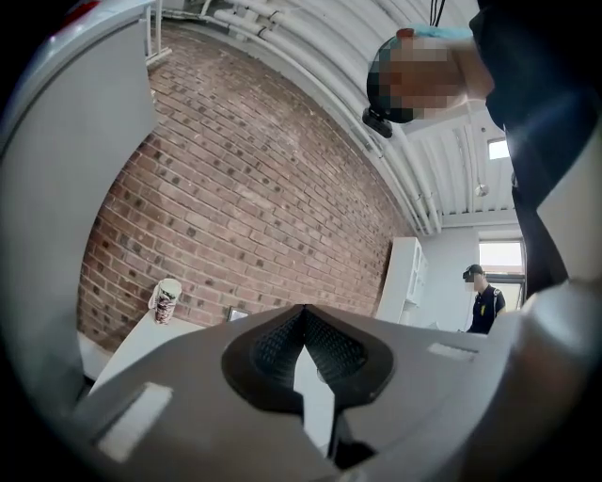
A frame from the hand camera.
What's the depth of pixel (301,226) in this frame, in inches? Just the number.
33.1

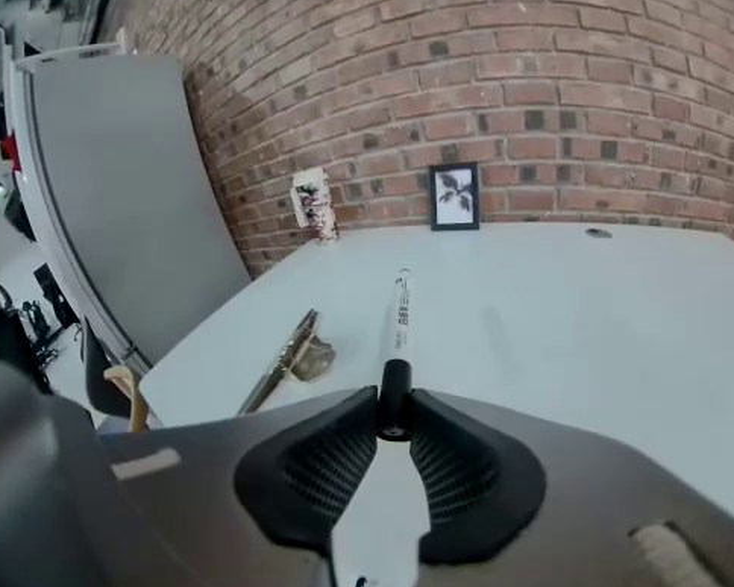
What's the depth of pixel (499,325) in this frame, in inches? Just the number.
9.1

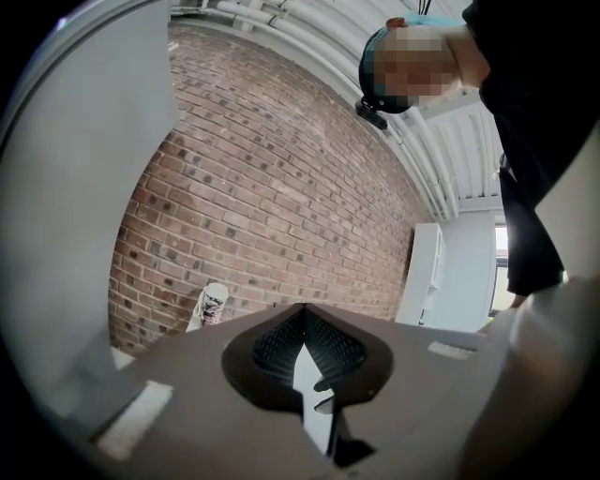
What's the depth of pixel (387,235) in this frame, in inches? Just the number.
44.3

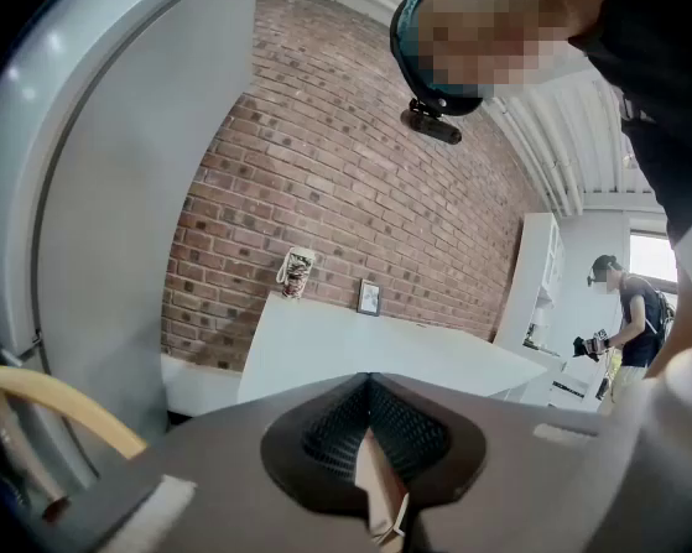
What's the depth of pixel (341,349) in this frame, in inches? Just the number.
14.6

